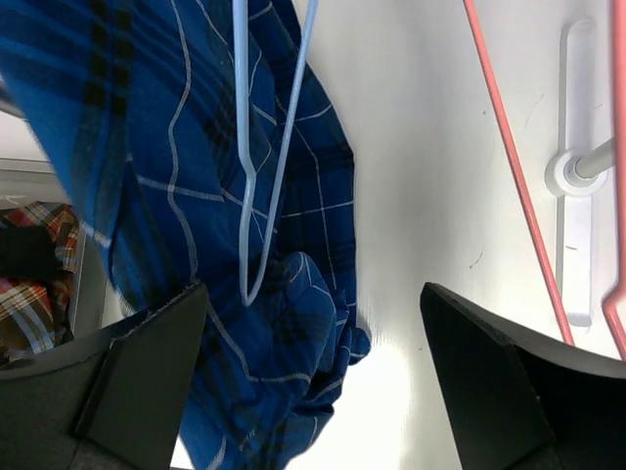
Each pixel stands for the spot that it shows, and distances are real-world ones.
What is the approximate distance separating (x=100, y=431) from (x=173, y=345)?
1.54 inches

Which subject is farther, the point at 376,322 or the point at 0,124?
the point at 0,124

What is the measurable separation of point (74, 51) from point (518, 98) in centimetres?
50.2

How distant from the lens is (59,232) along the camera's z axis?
48.4 centimetres

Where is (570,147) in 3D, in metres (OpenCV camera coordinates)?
(0.297, -0.108, 0.444)

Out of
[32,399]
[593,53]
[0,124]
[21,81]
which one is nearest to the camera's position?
[32,399]

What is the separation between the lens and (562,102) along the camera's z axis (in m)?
0.46

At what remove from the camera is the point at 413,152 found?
1.634 ft

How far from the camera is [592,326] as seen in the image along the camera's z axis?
44.3cm

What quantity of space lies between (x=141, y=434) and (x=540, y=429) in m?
0.09

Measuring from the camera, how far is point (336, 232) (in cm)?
48.8

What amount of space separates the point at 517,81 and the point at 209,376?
506 millimetres

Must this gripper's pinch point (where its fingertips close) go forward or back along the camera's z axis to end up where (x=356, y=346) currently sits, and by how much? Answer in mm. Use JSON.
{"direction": "forward", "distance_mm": 326}

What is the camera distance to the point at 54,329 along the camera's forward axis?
0.45 metres

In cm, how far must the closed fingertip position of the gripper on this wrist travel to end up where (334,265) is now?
33.6

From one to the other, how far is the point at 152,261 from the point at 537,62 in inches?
20.84

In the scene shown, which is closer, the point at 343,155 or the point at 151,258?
the point at 151,258

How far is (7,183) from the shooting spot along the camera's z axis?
55.1cm

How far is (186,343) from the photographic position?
0.13 metres

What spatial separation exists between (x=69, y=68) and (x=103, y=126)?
0.059 ft

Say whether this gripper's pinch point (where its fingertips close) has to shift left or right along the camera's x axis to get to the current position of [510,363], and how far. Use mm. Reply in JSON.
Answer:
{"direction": "right", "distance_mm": 43}

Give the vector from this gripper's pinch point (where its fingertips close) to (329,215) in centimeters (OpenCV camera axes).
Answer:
(1.7, -4.9, 34.1)

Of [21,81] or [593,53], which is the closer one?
[21,81]

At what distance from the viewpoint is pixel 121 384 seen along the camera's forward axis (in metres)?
0.09

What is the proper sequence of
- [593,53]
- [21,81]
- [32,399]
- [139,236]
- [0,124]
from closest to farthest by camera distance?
[32,399], [21,81], [139,236], [593,53], [0,124]

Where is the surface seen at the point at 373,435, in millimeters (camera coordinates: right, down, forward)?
(72, 251, 488)

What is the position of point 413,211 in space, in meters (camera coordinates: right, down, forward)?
(0.124, -0.036, 0.493)
